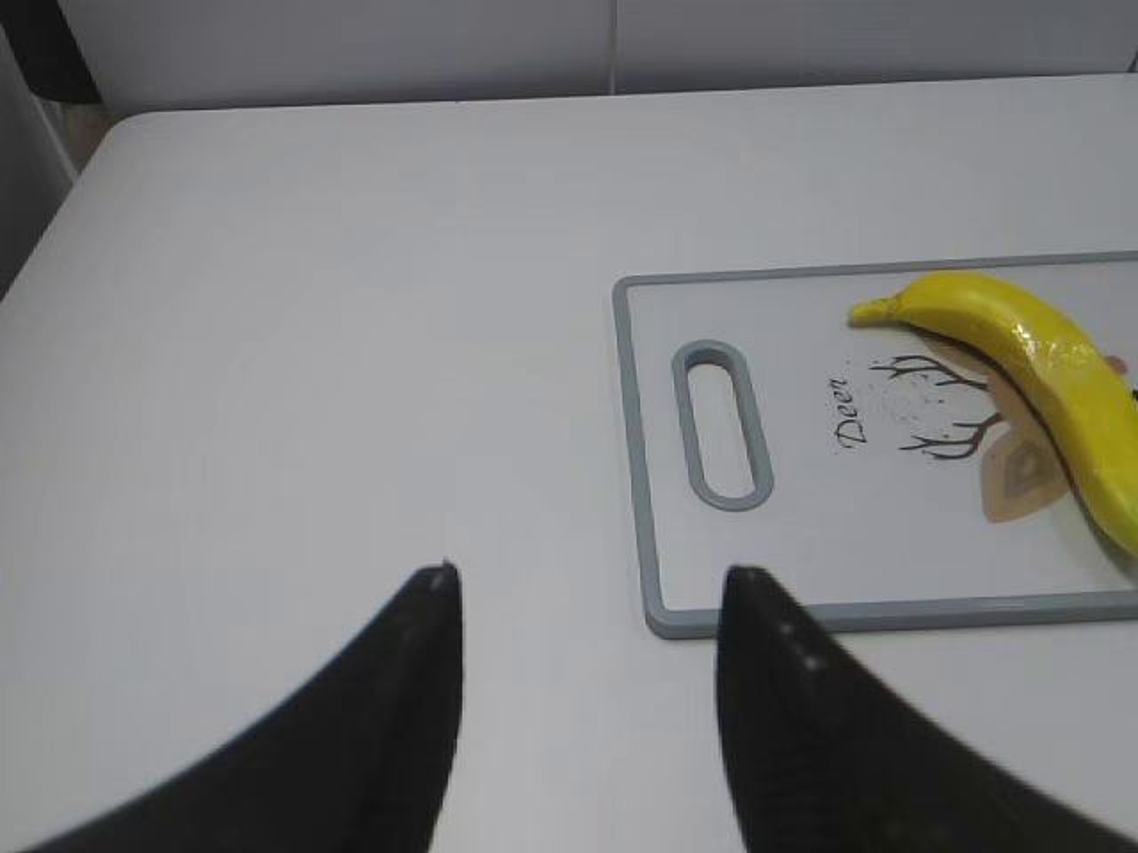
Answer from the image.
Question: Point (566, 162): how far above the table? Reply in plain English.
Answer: Its height is 0.0cm.

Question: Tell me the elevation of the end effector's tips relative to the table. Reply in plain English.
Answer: The drop is 23.5cm.

